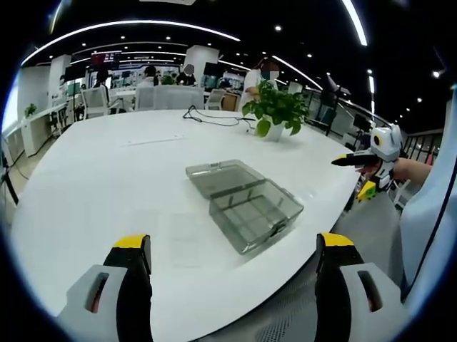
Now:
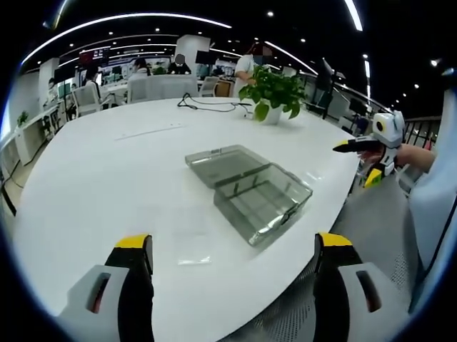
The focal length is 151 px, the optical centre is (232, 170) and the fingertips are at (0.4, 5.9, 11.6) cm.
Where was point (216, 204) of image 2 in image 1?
[211, 214]
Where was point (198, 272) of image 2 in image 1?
[190, 274]
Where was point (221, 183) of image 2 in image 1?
[217, 195]
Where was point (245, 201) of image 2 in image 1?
[239, 213]
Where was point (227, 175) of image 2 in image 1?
[223, 188]
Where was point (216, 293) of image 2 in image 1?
[204, 294]
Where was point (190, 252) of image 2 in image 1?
[184, 256]
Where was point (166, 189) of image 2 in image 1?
[166, 197]
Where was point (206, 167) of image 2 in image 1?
[204, 179]
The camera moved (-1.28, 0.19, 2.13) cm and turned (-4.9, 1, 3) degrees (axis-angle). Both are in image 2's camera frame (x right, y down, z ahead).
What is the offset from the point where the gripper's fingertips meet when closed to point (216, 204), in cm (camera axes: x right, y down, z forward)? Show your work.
In image 1: (211, 214)
Lens distortion: small
Corrected for the turn = (211, 214) rotated by (4.9, -1, -3) degrees = (211, 201)
Parallax in x = 211 - 216 = -5 px, too small to triangulate
Depth ≈ 25.7 cm
Right of the camera ≈ -2.7 cm
Down from the camera ≈ 6.0 cm
From the fingertips = (right, down, depth) - fingertips = (-2.7, 6.0, 25.7) - (0.4, 5.9, 11.6) = (-3.1, 0.1, 14.1) cm
Between the fingers? no
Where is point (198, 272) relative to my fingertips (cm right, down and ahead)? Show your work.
In image 1: (190, 274)
Lens distortion: too large to triangulate
Depth ≈ 16.1 cm
Right of the camera ≈ -4.5 cm
Down from the camera ≈ 13.4 cm
From the fingertips = (right, down, depth) - fingertips = (-4.5, 13.4, 16.1) - (0.4, 5.9, 11.6) = (-4.9, 7.5, 4.5) cm
Between the fingers? no
